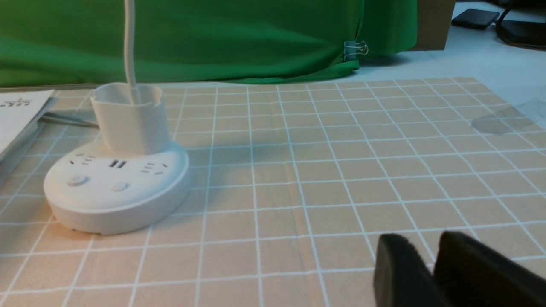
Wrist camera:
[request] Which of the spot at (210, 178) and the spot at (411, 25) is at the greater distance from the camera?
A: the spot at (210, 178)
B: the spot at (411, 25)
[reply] B
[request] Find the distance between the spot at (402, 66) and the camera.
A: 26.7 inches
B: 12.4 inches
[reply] A
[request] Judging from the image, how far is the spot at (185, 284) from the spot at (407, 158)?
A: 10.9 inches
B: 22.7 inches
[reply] A
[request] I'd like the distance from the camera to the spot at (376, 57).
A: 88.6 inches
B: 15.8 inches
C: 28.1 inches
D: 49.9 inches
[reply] C
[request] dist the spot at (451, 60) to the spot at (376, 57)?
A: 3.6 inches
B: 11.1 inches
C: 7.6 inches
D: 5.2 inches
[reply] D
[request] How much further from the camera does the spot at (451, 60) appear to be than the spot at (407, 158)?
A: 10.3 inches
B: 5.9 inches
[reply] A
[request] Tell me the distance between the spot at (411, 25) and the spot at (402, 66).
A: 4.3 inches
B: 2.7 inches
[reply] B
